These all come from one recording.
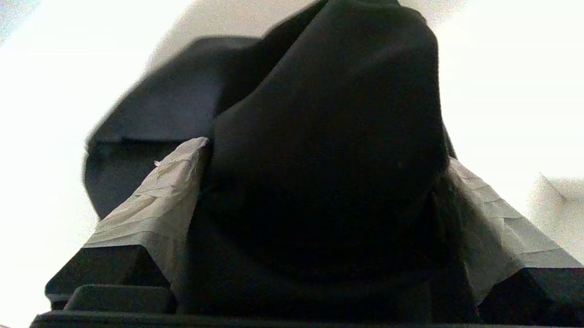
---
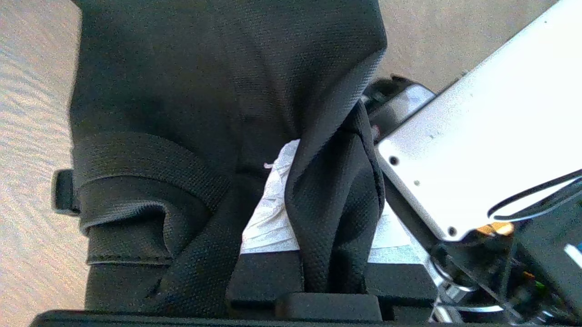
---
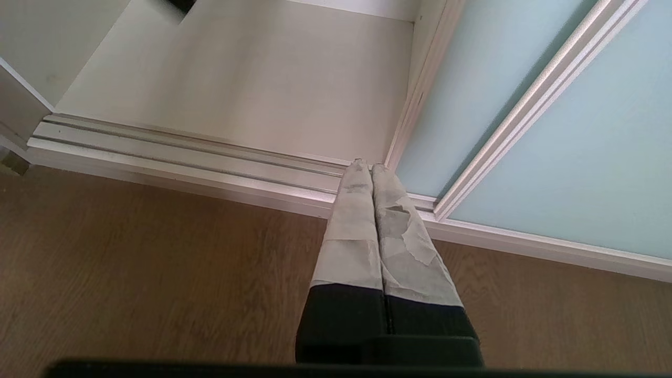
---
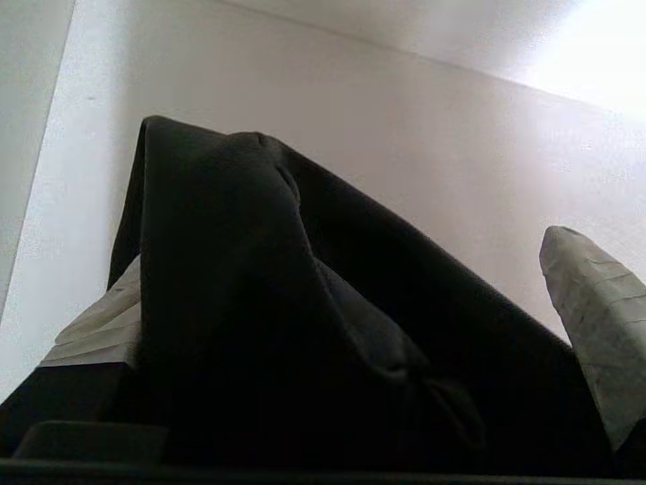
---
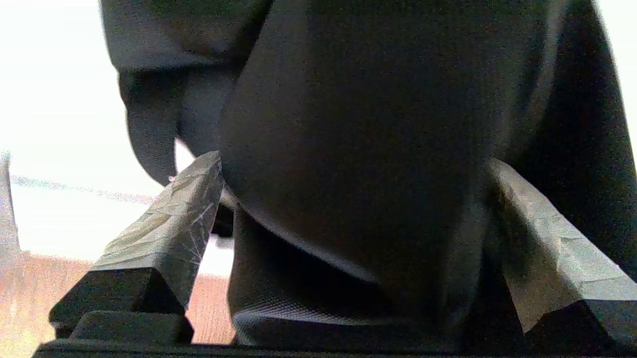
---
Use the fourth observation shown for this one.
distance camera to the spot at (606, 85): 19 inches.
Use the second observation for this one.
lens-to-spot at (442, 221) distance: 13 inches.
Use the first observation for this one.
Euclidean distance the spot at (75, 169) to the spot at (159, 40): 5 inches.
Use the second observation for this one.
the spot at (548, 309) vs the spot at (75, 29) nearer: The spot at (548, 309).
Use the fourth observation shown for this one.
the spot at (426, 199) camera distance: 15 inches.
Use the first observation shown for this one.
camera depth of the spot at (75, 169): 10 inches.
